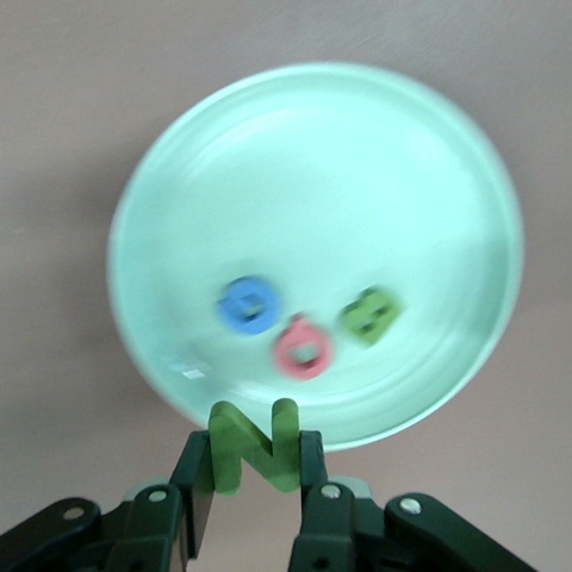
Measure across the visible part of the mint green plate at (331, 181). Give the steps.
Actual span ≈ 19.6 cm
Opposite edges: (117, 213), (516, 291)
Apparent span = √((516 - 117)² + (291 - 213)²) = 407 px
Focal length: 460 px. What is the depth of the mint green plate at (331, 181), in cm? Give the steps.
Depth = focal length · actual span / apparent span = 460 · 19.6 / 407 = 22.2 cm
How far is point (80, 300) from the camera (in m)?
0.250
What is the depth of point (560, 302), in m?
0.262
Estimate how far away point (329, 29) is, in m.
0.209
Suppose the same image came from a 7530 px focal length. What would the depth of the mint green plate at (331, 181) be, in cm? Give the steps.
Depth = focal length · actual span / apparent span = 7530 · 19.6 / 407 = 362.6 cm
